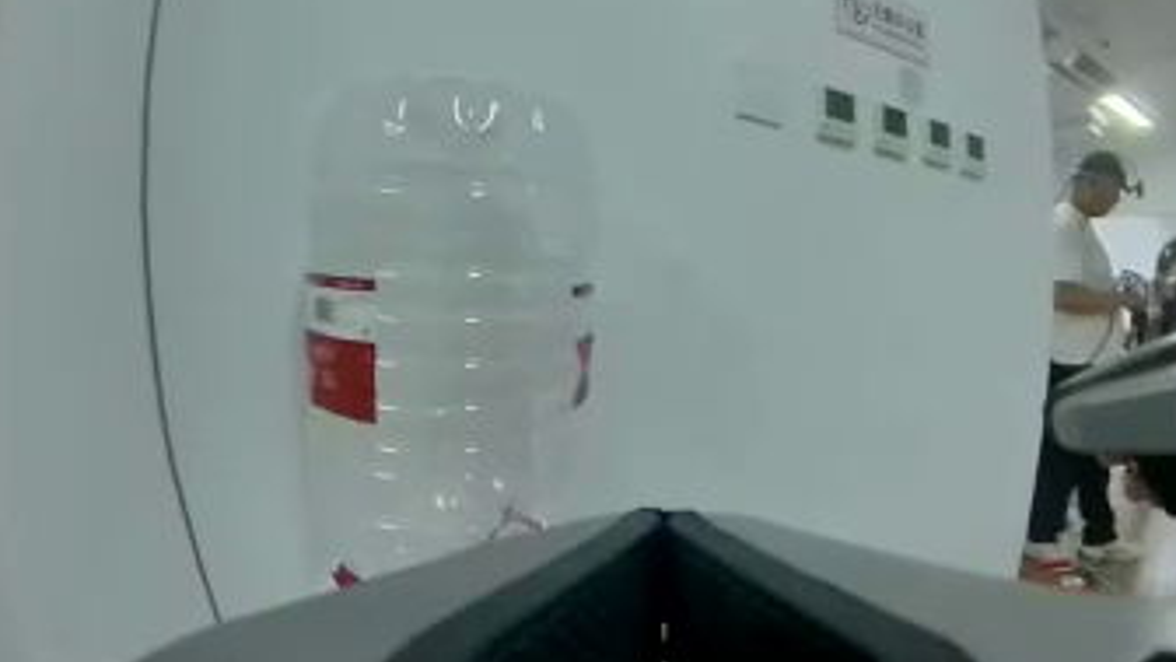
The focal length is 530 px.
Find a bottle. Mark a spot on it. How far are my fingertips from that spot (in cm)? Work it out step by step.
Where the fingertips would meet: at (679, 502), depth ≈ 11.0 cm
Bottle: at (442, 323), depth ≈ 34.3 cm
Ahead = object depth - fingertip depth = 34.3 - 11.0 = 23.3 cm
Right of the fingertips ≈ -14.4 cm
Down from the fingertips ≈ -1.0 cm
Distance = sqrt(ahead^2 + right^2 + down^2) = sqrt(23.3^2 + (-14.4)^2 + (-1.0)^2) = 27.4 cm
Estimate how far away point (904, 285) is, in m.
0.90
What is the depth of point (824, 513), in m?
0.82
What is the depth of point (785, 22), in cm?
78.6
